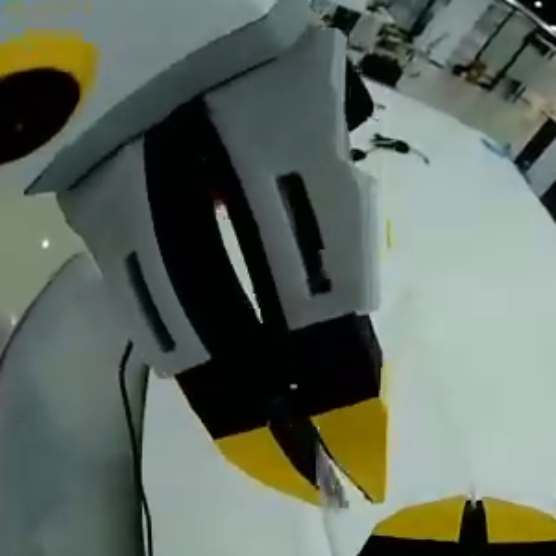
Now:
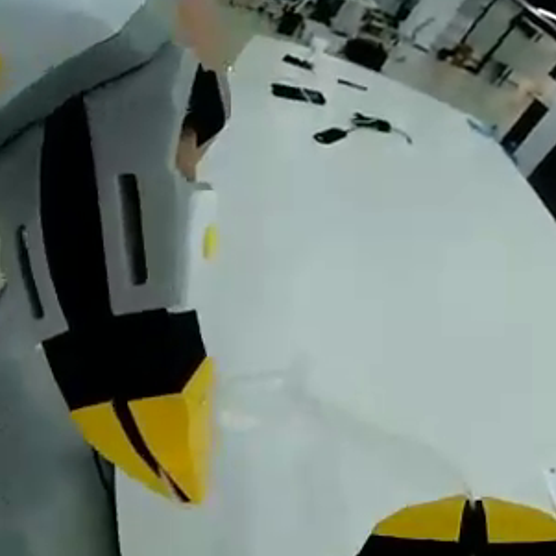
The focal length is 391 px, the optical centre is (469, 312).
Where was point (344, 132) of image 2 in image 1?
[364, 152]
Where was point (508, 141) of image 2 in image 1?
[522, 160]
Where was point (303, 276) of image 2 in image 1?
hidden
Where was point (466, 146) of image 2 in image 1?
[481, 166]
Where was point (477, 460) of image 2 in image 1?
[491, 476]
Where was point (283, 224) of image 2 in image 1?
hidden
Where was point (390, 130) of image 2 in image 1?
[408, 150]
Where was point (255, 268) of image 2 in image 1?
hidden
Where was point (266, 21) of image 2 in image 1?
hidden
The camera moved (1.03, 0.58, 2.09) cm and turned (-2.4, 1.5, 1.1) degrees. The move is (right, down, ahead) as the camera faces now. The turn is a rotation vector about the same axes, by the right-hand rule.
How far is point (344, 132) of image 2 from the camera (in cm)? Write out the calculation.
In image 1: (364, 152)
Lens distortion: too large to triangulate
Depth ≈ 88.2 cm
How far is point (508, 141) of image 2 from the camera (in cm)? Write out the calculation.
In image 1: (522, 160)
Lens distortion: too large to triangulate
Depth ≈ 339.4 cm
